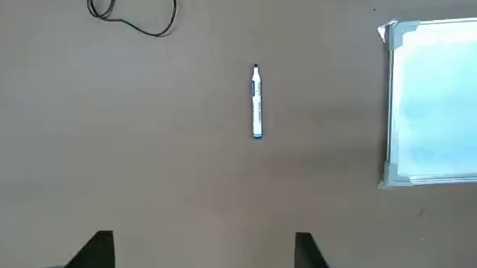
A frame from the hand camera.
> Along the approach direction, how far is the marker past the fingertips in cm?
approx. 42.7 centimeters
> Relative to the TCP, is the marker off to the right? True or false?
true
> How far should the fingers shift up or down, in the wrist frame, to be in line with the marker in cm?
up by 5.5 centimeters
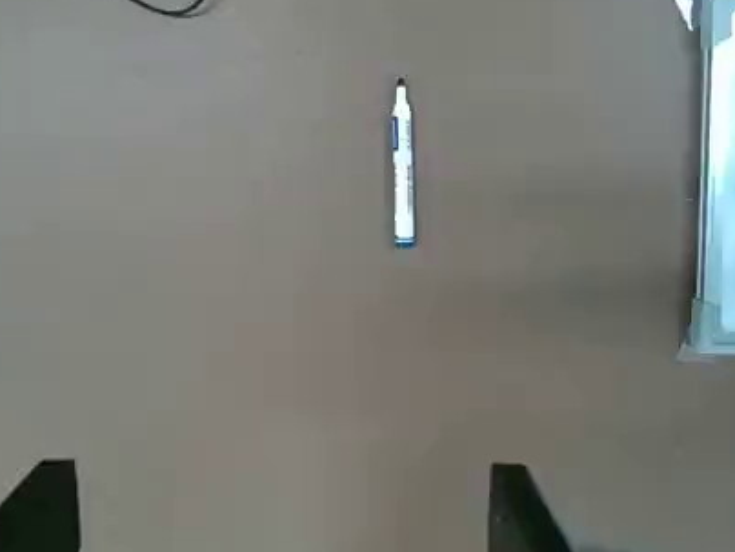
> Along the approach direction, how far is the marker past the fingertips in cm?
approx. 43.3 centimeters
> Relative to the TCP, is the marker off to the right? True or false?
true
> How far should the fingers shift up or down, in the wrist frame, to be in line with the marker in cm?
up by 6.0 centimeters
